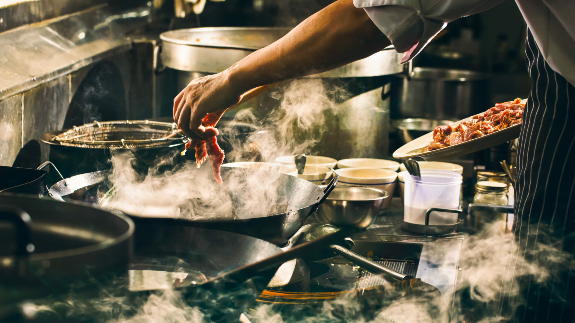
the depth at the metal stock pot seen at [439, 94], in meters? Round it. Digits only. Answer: 2.16
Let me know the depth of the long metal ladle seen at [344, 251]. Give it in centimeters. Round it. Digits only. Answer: 106
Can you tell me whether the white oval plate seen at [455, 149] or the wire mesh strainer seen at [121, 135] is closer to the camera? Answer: white oval plate
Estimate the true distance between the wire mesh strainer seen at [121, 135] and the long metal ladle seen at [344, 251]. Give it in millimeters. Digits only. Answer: 589
